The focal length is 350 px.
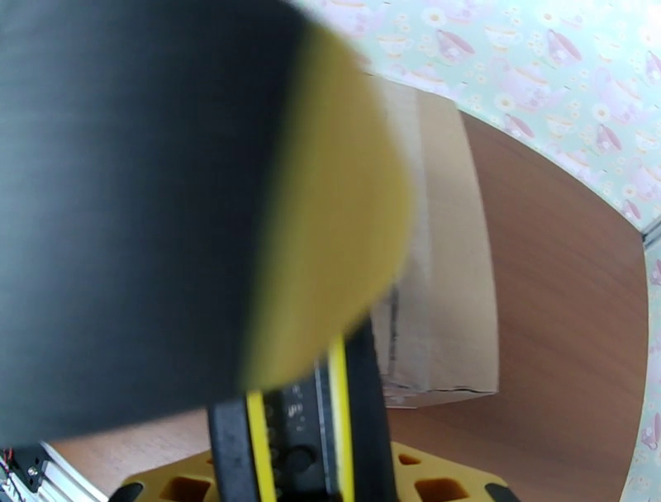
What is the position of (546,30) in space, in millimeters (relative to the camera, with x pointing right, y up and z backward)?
(340, 368, -315)

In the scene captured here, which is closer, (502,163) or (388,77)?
(502,163)

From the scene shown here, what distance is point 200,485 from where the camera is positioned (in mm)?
65

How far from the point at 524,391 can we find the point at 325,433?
1.188 ft

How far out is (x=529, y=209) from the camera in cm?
42.5

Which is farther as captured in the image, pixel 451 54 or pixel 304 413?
pixel 451 54

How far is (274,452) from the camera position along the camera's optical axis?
6.1cm

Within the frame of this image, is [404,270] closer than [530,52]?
Yes

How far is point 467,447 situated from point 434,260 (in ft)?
0.759

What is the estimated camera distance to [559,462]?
0.287 meters

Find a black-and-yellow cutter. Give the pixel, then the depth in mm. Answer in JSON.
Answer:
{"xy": [306, 413], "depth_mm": 63}

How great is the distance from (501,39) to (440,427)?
0.546 meters

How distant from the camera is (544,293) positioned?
37.3 centimetres

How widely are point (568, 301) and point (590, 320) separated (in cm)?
5.3

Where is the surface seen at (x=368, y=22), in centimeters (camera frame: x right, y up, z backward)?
(8.2, 42.5, -45.7)

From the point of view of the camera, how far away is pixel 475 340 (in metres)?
0.171

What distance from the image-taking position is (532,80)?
1.338 ft

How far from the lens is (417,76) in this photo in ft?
1.697
